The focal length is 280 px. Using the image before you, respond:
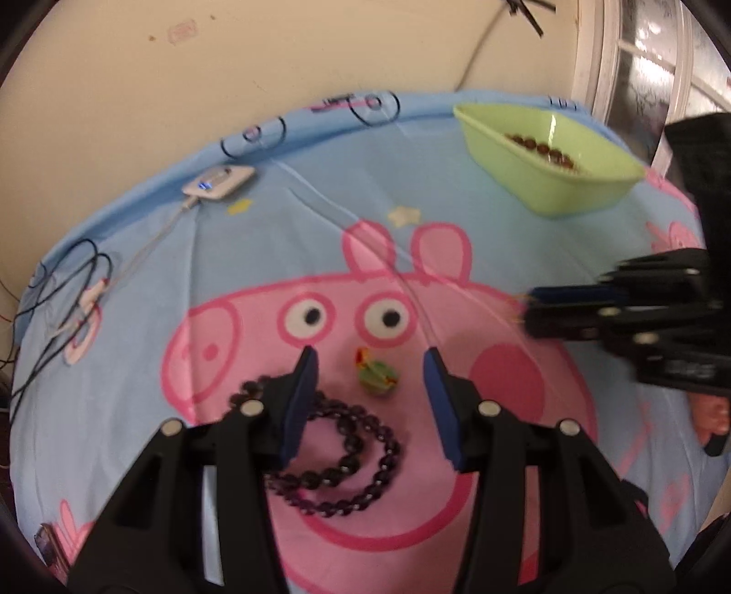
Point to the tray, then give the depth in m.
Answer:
(547, 192), 0.171 m

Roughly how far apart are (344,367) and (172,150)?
34.6 cm

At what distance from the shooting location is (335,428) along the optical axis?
116 millimetres

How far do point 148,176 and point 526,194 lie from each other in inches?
16.99

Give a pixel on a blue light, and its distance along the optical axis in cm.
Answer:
(219, 180), 25.9 cm

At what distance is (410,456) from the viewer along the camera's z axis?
0.105 m

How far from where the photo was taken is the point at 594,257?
0.540 feet

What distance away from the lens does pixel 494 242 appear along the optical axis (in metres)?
0.180

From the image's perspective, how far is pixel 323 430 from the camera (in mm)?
116

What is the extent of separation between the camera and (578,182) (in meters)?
0.149

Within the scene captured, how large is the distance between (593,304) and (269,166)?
0.320m

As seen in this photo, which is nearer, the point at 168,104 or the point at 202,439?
the point at 202,439

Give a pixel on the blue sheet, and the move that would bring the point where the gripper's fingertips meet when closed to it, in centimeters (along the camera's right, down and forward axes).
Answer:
(297, 228), offset (-5.4, -8.2, 7.5)

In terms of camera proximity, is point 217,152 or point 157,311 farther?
point 217,152

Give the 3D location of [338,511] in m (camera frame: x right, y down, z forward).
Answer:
(-0.013, 0.092, 0.091)

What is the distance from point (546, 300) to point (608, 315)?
4.0 cm

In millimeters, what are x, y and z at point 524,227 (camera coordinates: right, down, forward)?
(119, -48, 189)

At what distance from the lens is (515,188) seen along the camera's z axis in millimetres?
206

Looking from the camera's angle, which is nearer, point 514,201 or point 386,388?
point 386,388

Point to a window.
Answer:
[648, 54]

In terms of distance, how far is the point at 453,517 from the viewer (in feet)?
0.281

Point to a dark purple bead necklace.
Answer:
(355, 457)
